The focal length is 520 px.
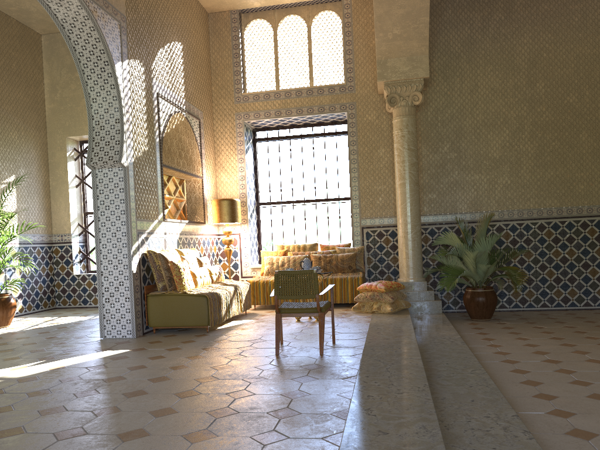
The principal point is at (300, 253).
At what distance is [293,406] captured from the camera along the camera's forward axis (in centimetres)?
504

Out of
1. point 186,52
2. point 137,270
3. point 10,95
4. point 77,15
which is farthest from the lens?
point 10,95

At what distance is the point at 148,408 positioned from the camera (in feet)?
17.0

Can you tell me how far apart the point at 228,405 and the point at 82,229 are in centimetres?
1220

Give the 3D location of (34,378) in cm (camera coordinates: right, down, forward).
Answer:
(-343, 161, 670)

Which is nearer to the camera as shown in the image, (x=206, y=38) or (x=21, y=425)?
(x=21, y=425)

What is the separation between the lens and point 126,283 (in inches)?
370

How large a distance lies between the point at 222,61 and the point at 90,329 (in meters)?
7.91

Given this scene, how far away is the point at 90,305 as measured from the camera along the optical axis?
15.0 metres

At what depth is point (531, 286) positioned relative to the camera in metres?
12.9

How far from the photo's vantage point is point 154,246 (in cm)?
1037

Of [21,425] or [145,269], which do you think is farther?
[145,269]

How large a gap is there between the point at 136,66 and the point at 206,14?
5066 millimetres

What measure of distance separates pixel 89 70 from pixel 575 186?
36.6 feet

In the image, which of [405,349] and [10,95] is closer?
[405,349]

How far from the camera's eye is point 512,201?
42.5 feet

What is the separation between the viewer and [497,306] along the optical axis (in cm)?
1309

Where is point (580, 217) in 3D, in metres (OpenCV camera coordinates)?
(6.86, -0.90, 12.70)

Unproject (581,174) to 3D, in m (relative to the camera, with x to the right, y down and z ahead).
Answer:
(6.88, -1.95, 12.67)

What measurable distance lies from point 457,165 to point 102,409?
10652mm

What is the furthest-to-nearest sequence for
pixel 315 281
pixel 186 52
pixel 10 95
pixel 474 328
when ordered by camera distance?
pixel 10 95
pixel 186 52
pixel 474 328
pixel 315 281

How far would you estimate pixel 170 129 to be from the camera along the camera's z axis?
11.3 m

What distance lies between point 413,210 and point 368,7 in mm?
5481
